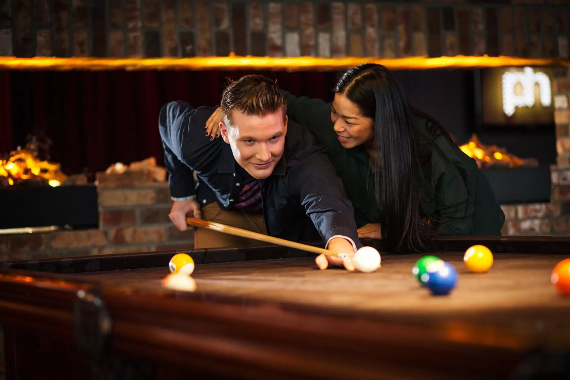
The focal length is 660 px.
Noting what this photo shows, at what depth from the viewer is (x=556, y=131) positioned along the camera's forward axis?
4.83 metres

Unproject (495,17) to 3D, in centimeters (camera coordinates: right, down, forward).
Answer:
(140, -115, 438)

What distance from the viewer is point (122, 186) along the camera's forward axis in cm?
379

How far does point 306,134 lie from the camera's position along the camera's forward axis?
8.00 ft

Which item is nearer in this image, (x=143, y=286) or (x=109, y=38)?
(x=143, y=286)

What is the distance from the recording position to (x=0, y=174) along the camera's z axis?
12.0ft

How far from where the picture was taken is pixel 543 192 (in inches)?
178

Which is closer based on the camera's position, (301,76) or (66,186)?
(66,186)

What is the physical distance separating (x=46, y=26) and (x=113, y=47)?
1.22ft

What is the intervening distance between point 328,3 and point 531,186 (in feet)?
6.03

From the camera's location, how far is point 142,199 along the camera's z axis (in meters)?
3.84

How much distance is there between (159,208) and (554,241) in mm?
2472

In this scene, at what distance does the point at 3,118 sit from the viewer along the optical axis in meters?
4.92

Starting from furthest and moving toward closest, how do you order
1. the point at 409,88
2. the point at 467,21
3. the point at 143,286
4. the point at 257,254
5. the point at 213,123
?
the point at 409,88
the point at 467,21
the point at 213,123
the point at 257,254
the point at 143,286

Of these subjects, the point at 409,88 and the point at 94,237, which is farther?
the point at 409,88

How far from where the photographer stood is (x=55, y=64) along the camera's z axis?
380 centimetres

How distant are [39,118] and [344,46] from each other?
250 centimetres

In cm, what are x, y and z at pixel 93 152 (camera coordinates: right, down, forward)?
(-153, -30, 525)

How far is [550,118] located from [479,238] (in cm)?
389

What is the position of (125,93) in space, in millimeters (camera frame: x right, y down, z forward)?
(-1286, -776, 5305)

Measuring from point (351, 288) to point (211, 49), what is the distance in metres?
2.75

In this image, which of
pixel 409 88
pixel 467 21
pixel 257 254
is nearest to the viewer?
pixel 257 254

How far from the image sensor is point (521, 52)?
4.42 m
